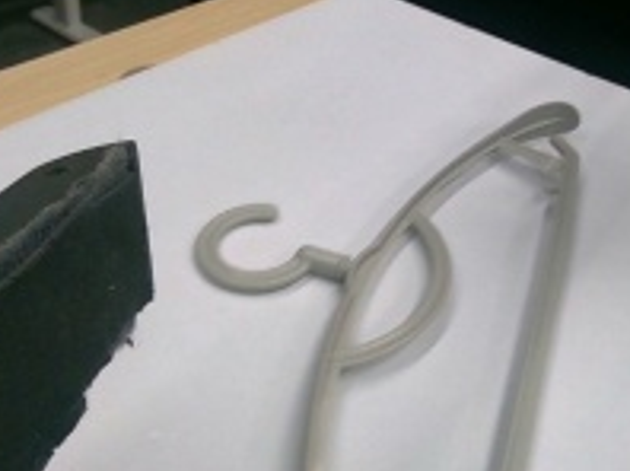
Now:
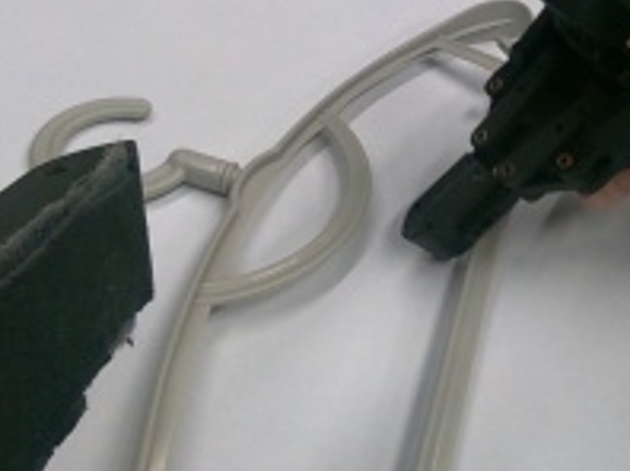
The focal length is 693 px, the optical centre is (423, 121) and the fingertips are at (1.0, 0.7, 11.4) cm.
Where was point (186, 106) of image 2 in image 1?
[304, 207]
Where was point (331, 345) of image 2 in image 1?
[430, 397]
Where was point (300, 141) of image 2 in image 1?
[395, 234]
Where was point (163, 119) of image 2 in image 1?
[288, 219]
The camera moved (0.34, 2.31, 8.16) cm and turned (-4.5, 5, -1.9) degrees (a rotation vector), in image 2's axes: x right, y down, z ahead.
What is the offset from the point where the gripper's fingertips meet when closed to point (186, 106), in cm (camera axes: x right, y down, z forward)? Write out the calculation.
Same point in image 1: (304, 207)
Lens distortion: small
Without the rotation = (304, 207) rotated by (4.5, -5, 1.9) degrees = (240, 148)
Disparity in x = 240 - 186 = 54 px
Pixels from centre = 240 - 423 = -183 px
Depth = (focal length × move right - pixels from centre × move ahead) / disparity = (693 × 0.34 - (-183) × 8.16) / 54 = (235.62 - (-1493.28)) / 54 = 1728.9 / 54 = 32.0 cm
Right of the camera = (x - centre x) × depth / focal length = (186 - 423) × 32.0 / 693 = -10.9 cm
Down from the camera = (y - centre y) × depth / focal length = (106 - 121) × 32.0 / 693 = -0.7 cm
From the fingertips = (right, down, depth) - fingertips = (-10.9, -0.7, 32.0) - (1.0, 0.7, 11.4) = (-11.9, -1.4, 20.6) cm
Between the fingers? no
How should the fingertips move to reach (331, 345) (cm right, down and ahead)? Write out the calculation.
Same point in image 1: (430, 397)
Lens distortion: small
Without the rotation = (430, 397) rotated by (4.5, -5, 1.9) degrees = (362, 336)
Disparity in x = 362 - 331 = 31 px
Pixels from centre = 362 - 423 = -61 px
Depth = (focal length × move right - pixels from centre × move ahead) / disparity = (693 × 0.34 - (-61) × 8.16) / 31 = (235.62 - (-497.76)) / 31 = 733.38 / 31 = 23.7 cm
Right of the camera = (x - centre x) × depth / focal length = (331 - 423) × 23.7 / 693 = -3.1 cm
Down from the camera = (y - centre y) × depth / focal length = (345 - 121) × 23.7 / 693 = 7.7 cm
From the fingertips = (right, down, depth) - fingertips = (-3.1, 7.7, 23.7) - (1.0, 0.7, 11.4) = (-4.1, 7.0, 12.3) cm
Between the fingers? no
